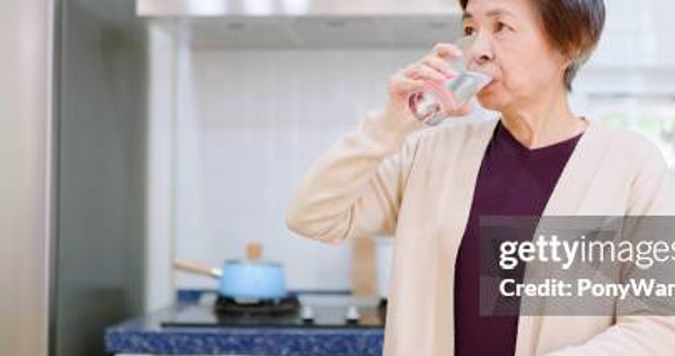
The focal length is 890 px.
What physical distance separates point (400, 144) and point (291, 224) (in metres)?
0.20

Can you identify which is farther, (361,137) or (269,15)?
(269,15)

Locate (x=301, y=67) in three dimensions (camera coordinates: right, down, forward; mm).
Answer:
(-105, -326, 2635)

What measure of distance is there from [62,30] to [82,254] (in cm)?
53

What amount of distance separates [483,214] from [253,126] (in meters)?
1.48

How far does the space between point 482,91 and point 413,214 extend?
0.20 m

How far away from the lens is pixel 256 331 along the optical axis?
2.00 meters

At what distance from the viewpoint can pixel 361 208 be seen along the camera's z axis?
1.32 metres

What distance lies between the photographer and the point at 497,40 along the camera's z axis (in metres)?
1.22

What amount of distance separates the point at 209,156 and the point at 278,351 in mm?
838

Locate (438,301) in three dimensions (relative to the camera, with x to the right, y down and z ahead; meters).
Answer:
(0.14, 0.17, 1.24)

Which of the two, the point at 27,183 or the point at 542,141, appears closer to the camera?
the point at 542,141

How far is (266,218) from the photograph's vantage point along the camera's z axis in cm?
263

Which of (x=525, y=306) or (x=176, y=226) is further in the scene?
(x=176, y=226)

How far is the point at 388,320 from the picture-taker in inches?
50.1

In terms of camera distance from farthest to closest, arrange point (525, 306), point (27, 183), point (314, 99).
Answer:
1. point (314, 99)
2. point (27, 183)
3. point (525, 306)

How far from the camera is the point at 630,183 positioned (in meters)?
1.18

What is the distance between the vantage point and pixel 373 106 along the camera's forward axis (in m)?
2.61

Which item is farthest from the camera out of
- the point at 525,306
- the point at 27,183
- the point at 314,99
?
the point at 314,99

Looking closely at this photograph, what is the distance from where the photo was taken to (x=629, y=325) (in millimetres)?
1088

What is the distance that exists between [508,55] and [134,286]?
5.36 feet

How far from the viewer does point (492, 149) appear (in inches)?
51.8

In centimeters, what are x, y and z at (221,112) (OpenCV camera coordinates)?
(-34, -19, 266)
